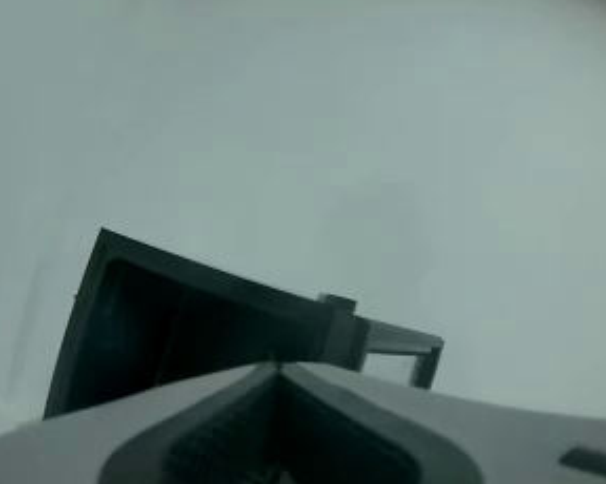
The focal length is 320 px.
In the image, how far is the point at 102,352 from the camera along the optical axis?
17.62 inches

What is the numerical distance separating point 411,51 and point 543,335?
905mm

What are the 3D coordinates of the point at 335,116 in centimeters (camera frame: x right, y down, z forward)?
(9.4, -34.9, 84.5)

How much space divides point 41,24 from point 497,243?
4.638ft

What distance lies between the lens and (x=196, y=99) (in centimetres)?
86.9

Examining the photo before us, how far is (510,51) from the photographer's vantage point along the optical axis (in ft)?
2.83

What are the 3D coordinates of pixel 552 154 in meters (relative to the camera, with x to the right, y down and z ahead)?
(0.752, -0.247, 0.805)

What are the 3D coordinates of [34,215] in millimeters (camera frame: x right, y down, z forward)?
(-837, -68, 802)

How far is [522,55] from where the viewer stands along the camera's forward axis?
0.86m

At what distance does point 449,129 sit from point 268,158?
0.52 metres

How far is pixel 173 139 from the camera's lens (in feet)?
2.79

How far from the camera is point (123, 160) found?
84.5 cm

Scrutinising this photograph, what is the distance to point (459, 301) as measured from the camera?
2.488ft

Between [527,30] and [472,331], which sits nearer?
[472,331]

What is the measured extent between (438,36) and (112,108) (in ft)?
3.60

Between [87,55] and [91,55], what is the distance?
0.059 feet

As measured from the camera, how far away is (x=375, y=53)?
0.88 metres

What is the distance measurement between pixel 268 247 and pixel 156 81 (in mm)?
661

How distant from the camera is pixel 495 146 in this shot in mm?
815

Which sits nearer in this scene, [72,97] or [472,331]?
[472,331]

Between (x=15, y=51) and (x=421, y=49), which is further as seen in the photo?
(x=421, y=49)
